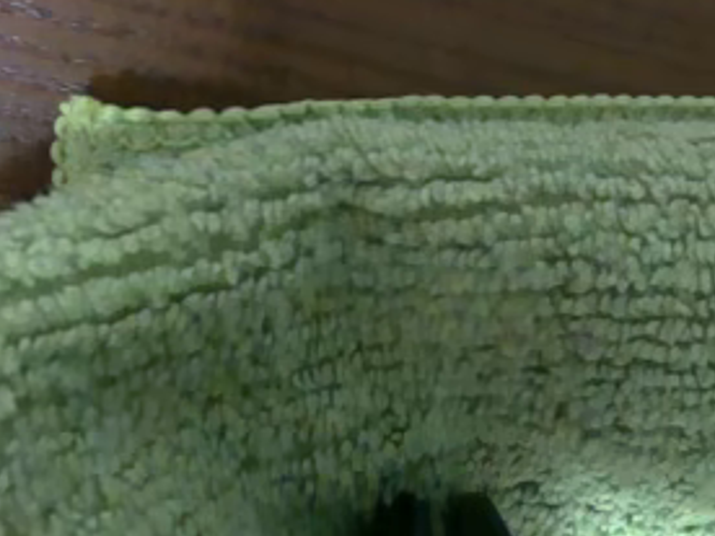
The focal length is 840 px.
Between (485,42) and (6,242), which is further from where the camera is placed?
(485,42)

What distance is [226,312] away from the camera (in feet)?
0.27

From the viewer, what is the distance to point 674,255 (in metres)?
0.09

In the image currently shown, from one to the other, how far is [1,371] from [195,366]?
17mm

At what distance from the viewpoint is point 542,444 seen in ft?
0.31

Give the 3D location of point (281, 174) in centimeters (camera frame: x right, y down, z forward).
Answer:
(-0.7, -0.9, 8.1)

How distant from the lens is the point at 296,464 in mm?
89

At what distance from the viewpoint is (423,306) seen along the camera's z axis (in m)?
0.09

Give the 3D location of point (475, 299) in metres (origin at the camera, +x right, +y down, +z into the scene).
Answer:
(0.012, 0.003, 0.087)

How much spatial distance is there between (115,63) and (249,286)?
0.03 meters

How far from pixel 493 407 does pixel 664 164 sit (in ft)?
0.11

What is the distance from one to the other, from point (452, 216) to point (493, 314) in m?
0.01

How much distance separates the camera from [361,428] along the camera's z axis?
9.0 centimetres

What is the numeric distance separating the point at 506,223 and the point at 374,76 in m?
0.02

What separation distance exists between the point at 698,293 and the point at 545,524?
3.2 centimetres

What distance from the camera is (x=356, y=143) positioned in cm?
8.4

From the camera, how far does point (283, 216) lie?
3.20 inches

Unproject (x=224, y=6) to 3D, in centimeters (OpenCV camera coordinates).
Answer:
(-1.4, -2.7, 8.8)

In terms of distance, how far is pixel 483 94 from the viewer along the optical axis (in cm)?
9.7
